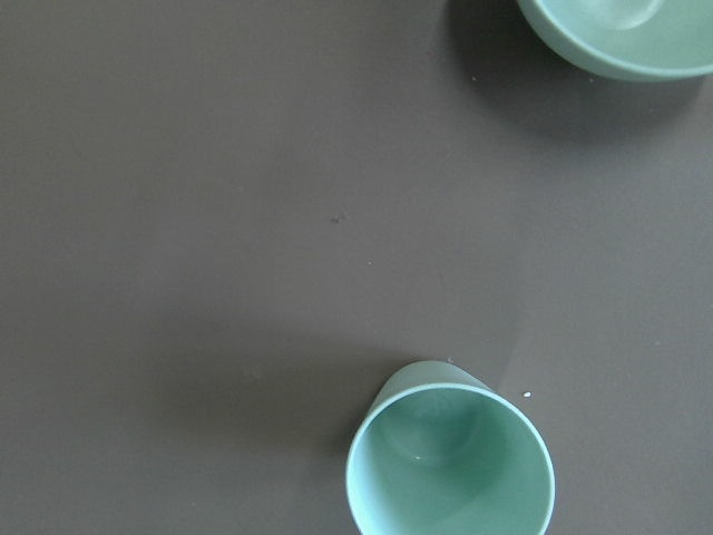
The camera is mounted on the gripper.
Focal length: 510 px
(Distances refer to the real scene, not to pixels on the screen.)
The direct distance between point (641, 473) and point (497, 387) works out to 0.087 m.
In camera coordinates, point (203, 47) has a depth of 0.273 m.
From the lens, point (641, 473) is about 0.268 m away.
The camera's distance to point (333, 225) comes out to 0.273 m.
